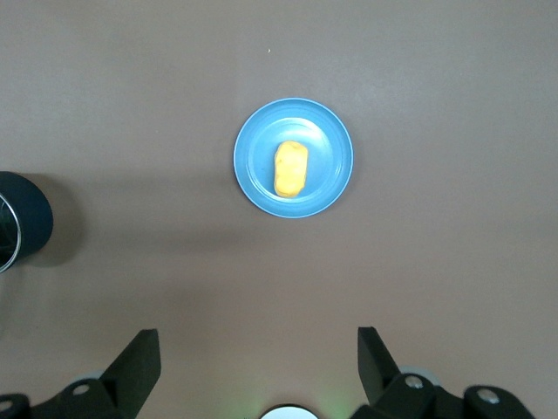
> What's the horizontal offset of the plate @ (299, 120) from the tool tip in this view? Use centimetres.
Approximately 4.5 cm right.
> Determine, in the wrist camera frame, whether the TCP must shift up or down to point straight at the plate @ (299, 120).
Up, in the camera frame.
> How far is the plate @ (299, 120) beyond where the jaws currently end, along the gripper axis? Use centimetres.
Something like 41.6 cm.
